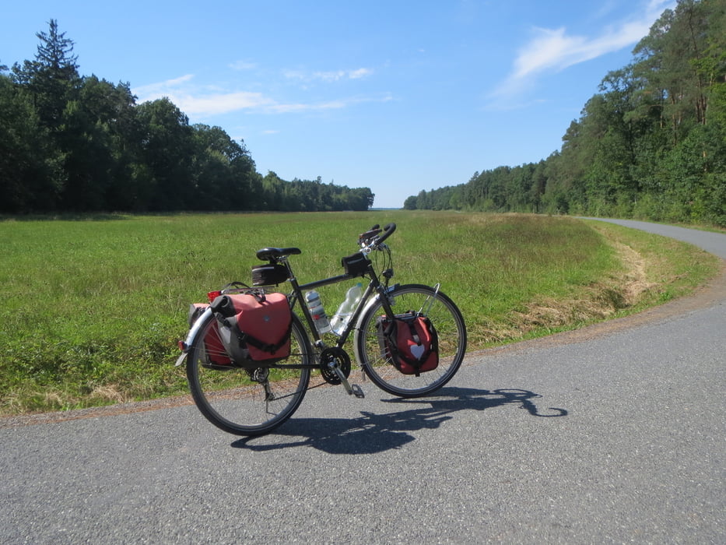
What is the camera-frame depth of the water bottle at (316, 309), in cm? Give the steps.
Opposite edges: (309, 290), (325, 333)
Actual size parallel to the image plane ≈ 33.9 cm
Size in the image = √((325 - 309)² + (333 - 290)²) = 46 px
Focal length ≈ 500 px
Distance = focal length × actual size / size in the image = 500 × 33.9 / 46 = 368.5 cm
